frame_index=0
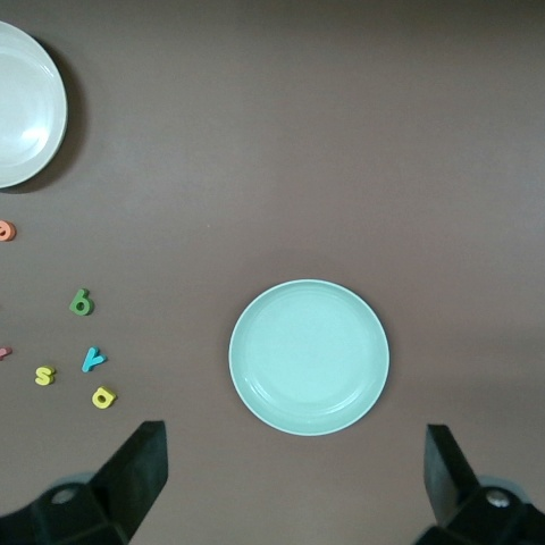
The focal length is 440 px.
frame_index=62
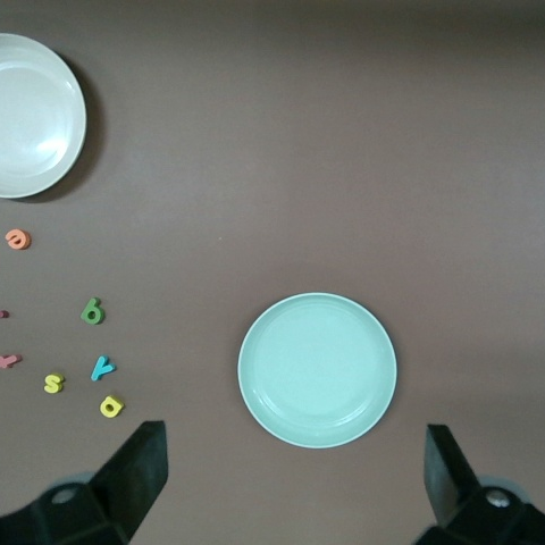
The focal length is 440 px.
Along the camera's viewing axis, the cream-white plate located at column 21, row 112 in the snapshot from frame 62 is 558 millimeters out.
